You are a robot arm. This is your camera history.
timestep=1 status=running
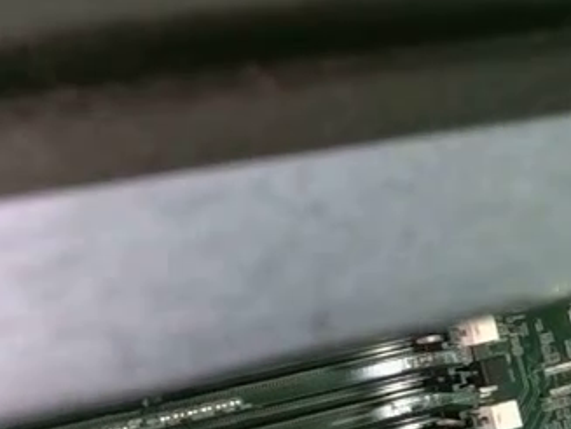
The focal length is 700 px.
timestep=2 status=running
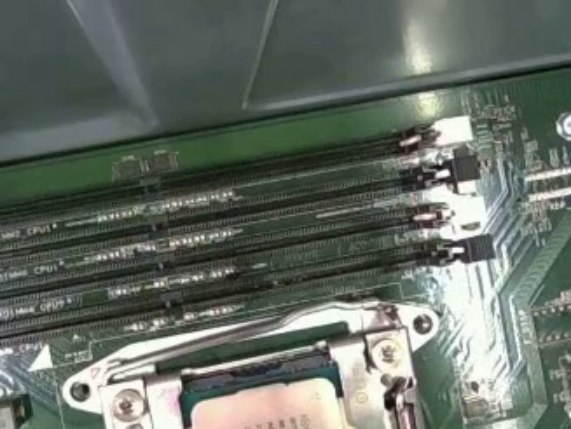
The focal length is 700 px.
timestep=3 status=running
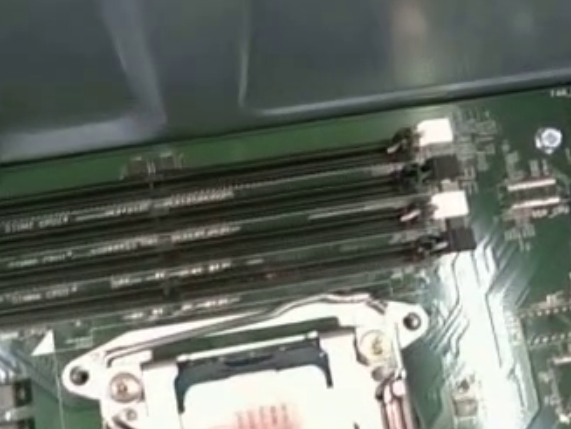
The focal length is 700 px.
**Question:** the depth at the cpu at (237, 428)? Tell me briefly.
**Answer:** About 184 mm from the camera.

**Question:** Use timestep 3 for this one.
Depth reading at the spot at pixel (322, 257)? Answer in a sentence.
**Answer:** I'd say 200 mm.

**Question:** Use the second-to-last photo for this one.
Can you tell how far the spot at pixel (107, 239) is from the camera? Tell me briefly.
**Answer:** 184 mm or so.

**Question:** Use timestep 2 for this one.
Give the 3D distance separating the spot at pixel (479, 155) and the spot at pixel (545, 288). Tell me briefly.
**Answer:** Around 42 mm.

